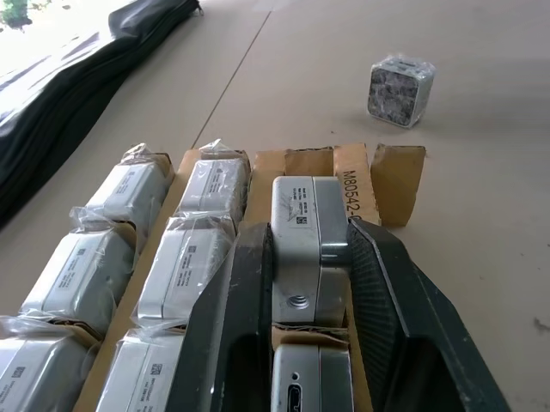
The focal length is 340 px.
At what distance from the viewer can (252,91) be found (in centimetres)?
31.9

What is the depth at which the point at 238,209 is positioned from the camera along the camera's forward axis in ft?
0.49

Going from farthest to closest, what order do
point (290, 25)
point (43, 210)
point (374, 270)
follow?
point (290, 25), point (43, 210), point (374, 270)

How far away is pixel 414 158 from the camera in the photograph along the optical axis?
16.1 centimetres

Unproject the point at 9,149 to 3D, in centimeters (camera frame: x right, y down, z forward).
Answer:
(-17.6, -3.9, 22.1)

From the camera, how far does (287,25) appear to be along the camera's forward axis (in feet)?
1.45

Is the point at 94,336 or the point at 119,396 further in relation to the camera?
the point at 94,336

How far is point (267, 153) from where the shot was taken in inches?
7.31

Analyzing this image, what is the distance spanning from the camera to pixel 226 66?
0.37m

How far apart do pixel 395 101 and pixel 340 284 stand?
19.4cm

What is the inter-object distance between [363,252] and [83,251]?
107 mm

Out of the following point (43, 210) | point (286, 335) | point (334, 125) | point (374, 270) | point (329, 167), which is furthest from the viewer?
point (334, 125)

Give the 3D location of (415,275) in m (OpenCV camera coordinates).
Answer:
(0.029, 0.014, 0.070)

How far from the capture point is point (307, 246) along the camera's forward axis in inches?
3.54

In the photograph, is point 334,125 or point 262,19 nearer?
point 334,125

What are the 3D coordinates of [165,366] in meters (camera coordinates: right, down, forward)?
(-0.031, 0.044, 0.094)

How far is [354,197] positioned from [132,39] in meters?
0.33

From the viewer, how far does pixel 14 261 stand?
191 mm

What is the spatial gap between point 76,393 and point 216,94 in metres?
0.27

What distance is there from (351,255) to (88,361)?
3.70 inches

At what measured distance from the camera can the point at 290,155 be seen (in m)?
0.17

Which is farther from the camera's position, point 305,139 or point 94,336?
point 305,139

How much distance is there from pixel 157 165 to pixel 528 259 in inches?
7.48
